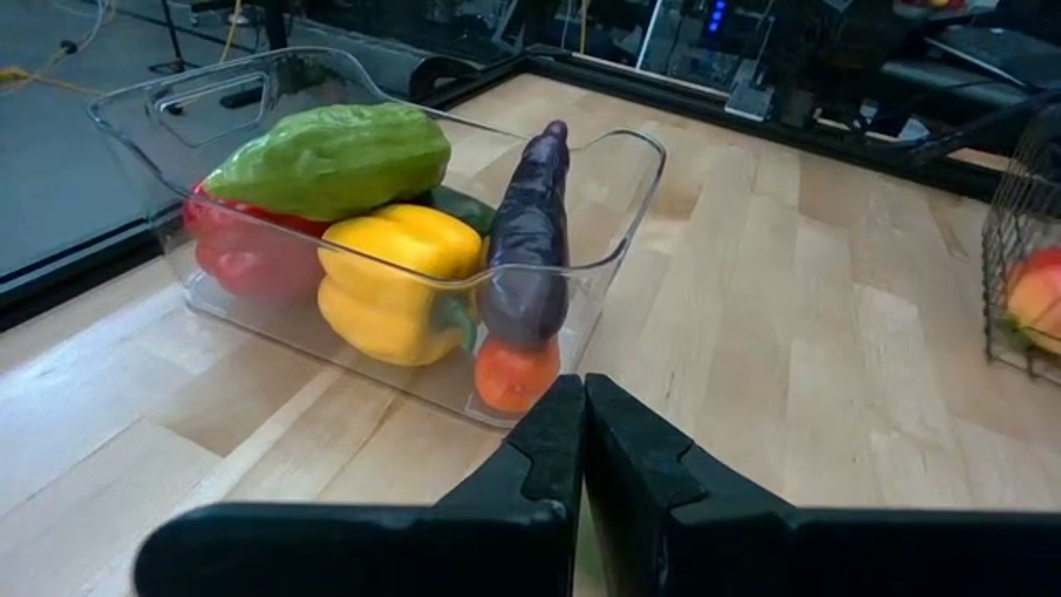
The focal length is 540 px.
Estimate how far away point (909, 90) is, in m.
0.877
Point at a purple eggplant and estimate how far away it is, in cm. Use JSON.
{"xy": [521, 296], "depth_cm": 22.3}
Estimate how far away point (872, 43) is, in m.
0.597
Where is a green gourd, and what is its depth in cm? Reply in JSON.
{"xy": [343, 158], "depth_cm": 23.6}
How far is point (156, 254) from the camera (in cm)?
32.8
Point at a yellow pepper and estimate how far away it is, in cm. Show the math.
Location: (403, 320)
Opposite edges: (392, 361), (402, 204)
Size in pixels = √((402 − 392)² + (361 − 204)²) = 157 px
Physical size ≈ 7.7 cm
Depth = focal length × physical size / size in pixels = 540 × 7.7 / 157 = 26.5 cm
